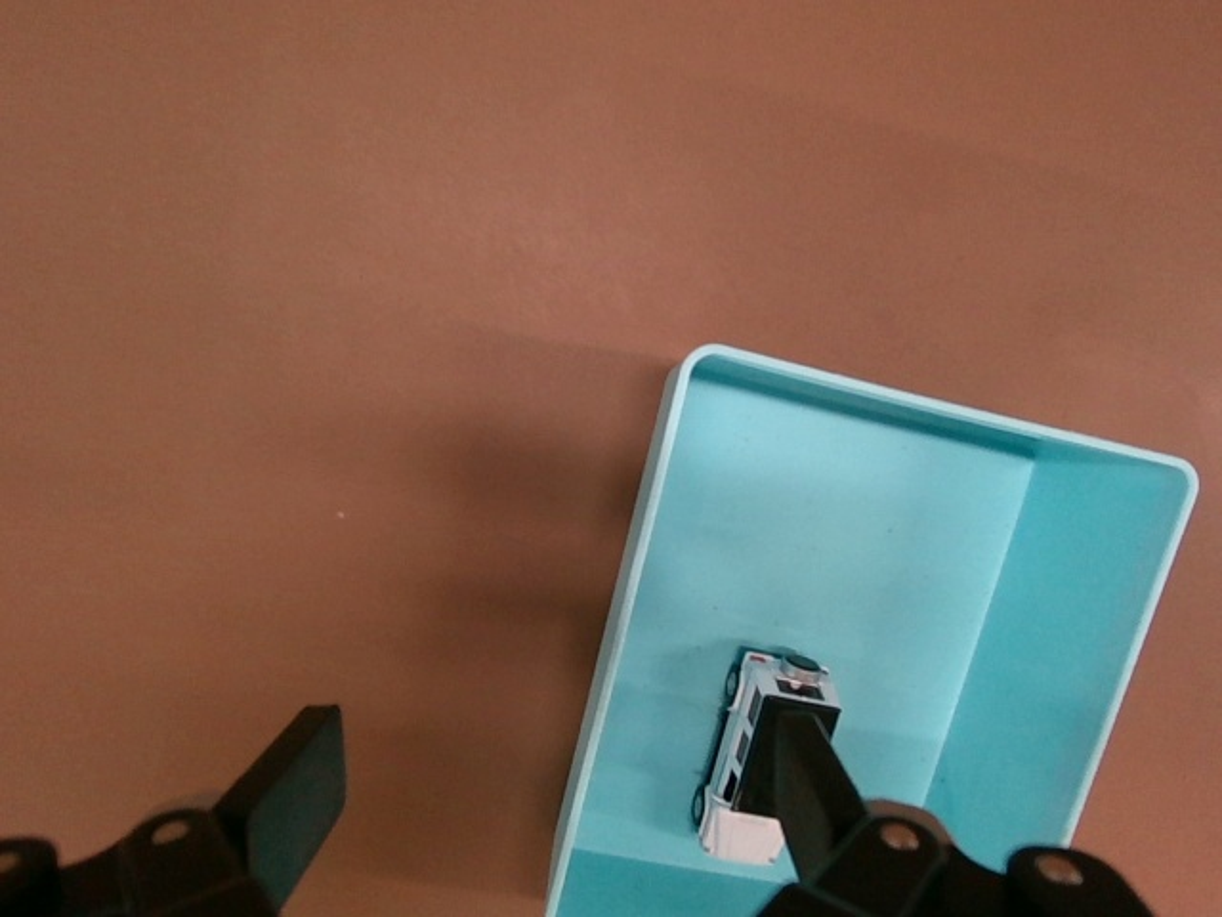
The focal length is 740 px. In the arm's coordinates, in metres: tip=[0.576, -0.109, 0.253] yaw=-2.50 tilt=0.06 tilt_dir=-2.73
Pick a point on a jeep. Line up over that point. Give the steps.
Jeep: pixel (747, 767)
Where the gripper would land: (564, 509)
Gap right in the image ≈ 0.093 m
Gap up in the image ≈ -0.132 m
Image right, in the arm's axes = (cos(yaw), sin(yaw)) = (cos(-2.50), sin(-2.50)) = (-0.801, -0.598)
Image up, in the arm's axes = (-sin(yaw), cos(yaw)) = (0.598, -0.801)
Move = gap right × image right + gap up × image up = 0.093 × (-0.801, -0.598) + (-0.132) × (0.598, -0.801) = (-0.153, 0.050) m
New position = tip + move = (0.576, -0.109) + (-0.153, 0.050) = (0.423, -0.059) m
Length of the move = √((-0.153)² + 0.050²) = 0.161 m
Lined up already (within 0.02 m)? 0.161 ≥ 0.02, so no
